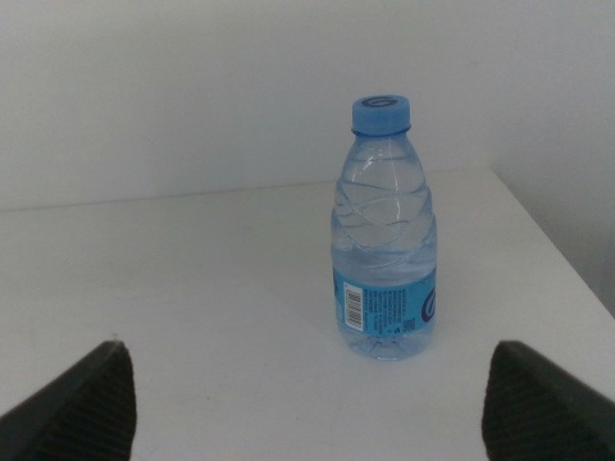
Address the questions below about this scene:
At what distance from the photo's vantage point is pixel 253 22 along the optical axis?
1.862 feet

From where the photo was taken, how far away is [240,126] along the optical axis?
61.9 cm

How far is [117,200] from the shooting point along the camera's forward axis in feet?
2.152

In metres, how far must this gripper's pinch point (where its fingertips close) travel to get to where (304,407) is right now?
0.246

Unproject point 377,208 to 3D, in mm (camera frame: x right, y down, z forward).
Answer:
(40, -13, 337)

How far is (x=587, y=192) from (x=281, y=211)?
1.152ft

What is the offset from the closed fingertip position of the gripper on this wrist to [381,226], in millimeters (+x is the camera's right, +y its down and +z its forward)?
(42, -34, 221)

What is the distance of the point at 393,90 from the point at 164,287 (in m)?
0.312

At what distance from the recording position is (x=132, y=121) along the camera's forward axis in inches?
24.08

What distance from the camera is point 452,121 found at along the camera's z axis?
0.626 meters

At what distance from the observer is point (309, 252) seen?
517 mm

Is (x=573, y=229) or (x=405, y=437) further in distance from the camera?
(x=573, y=229)

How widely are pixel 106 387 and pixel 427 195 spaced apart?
27.6 centimetres

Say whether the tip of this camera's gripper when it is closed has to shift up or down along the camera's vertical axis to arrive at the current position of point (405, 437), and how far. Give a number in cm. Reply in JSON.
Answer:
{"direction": "down", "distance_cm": 8.5}

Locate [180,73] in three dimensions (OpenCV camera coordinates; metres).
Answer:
(-0.131, -0.161, 0.589)

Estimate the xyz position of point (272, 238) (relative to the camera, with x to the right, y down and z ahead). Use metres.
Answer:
(-0.033, 0.008, 0.543)

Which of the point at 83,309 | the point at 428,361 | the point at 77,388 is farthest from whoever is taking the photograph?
the point at 83,309

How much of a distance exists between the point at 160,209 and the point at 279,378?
30.3 cm

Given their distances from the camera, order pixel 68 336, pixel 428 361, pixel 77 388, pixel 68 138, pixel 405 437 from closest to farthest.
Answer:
pixel 77 388 → pixel 405 437 → pixel 428 361 → pixel 68 336 → pixel 68 138

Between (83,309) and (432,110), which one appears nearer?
(83,309)

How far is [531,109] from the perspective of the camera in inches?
24.51

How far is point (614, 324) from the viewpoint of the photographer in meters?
0.404

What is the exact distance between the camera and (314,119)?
0.619 metres

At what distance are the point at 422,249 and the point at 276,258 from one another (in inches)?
7.44

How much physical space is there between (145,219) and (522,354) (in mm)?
531

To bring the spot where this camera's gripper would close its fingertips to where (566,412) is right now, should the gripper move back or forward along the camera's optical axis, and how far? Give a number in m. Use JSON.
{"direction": "back", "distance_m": 0.029}

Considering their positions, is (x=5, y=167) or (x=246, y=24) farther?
(x=5, y=167)
